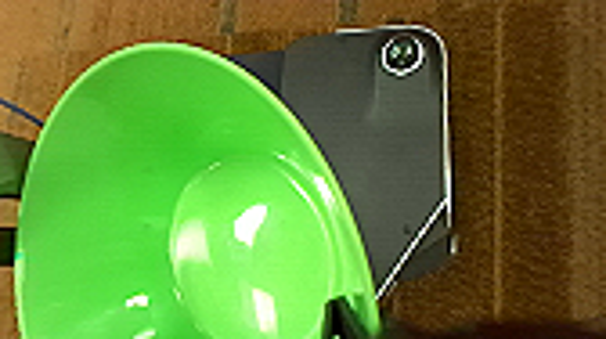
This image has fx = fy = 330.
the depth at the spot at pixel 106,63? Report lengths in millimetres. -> From where the picture was taken, the spot at pixel 106,63 is about 155 millimetres away.
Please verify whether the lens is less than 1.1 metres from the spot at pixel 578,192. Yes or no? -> Yes.
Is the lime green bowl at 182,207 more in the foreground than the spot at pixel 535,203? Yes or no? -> Yes.
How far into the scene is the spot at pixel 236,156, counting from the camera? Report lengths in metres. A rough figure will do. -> In this image, the depth of the spot at pixel 236,156 is roughly 0.18 metres.
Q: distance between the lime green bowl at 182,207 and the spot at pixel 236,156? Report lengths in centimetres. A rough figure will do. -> The direct distance between the lime green bowl at 182,207 and the spot at pixel 236,156 works out to 5 centimetres.
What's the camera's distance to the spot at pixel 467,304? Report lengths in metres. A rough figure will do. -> The range from the camera to the spot at pixel 467,304 is 0.61 metres.
